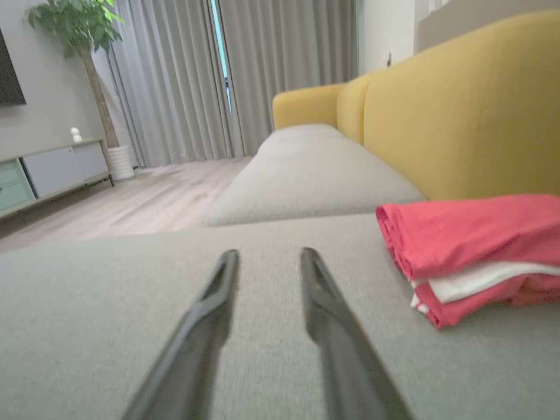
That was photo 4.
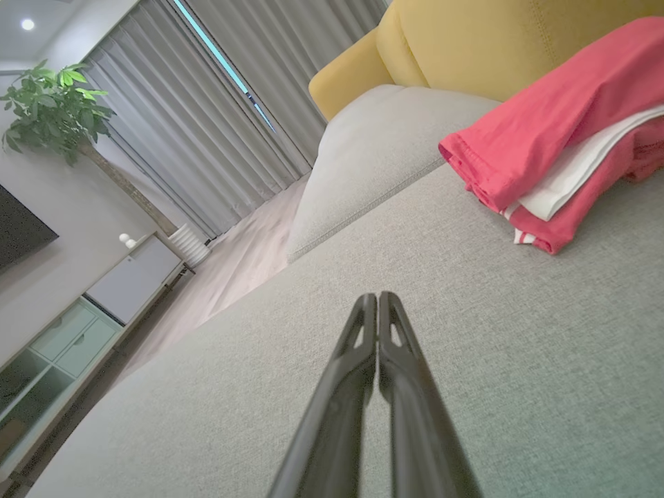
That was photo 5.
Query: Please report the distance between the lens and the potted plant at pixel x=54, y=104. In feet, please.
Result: 9.2 feet
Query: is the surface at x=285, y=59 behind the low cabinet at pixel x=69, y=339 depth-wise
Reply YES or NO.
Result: YES
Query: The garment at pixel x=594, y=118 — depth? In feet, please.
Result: 0.6 feet
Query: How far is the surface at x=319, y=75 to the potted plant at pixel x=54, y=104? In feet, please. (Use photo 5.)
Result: 6.5 feet
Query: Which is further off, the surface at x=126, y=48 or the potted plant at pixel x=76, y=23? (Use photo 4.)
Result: the surface at x=126, y=48
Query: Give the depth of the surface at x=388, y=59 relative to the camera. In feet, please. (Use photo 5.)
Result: 6.9 feet
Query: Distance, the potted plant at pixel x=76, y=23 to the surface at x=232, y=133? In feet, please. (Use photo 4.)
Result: 6.0 feet
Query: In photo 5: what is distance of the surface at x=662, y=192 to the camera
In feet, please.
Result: 0.6 feet
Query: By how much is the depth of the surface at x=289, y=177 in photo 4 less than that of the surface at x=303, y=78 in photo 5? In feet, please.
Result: 8.4 feet
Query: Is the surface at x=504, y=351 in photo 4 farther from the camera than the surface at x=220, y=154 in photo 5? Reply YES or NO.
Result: NO
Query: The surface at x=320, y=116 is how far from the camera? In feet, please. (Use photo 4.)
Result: 8.9 feet
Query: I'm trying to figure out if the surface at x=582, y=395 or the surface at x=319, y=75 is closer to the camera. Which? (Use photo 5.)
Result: the surface at x=582, y=395
